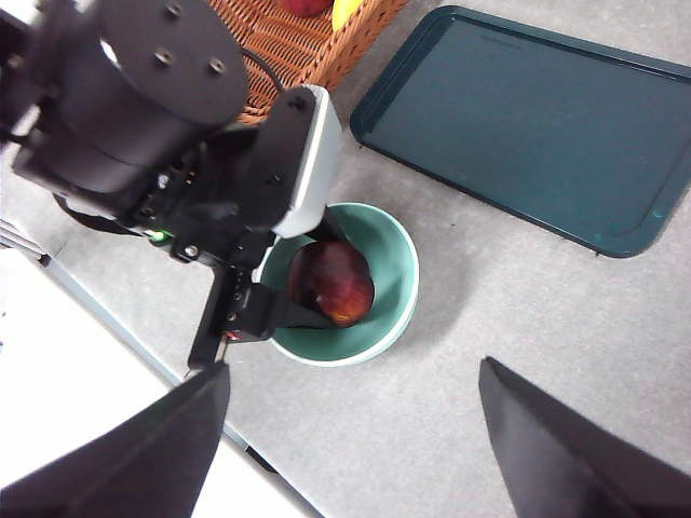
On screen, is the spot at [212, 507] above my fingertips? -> no
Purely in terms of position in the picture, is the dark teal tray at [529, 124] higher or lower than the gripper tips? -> higher
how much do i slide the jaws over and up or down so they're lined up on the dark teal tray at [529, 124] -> 14.1 centimetres right / 3.0 centimetres up
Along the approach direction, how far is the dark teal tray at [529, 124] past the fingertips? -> 30.1 centimetres
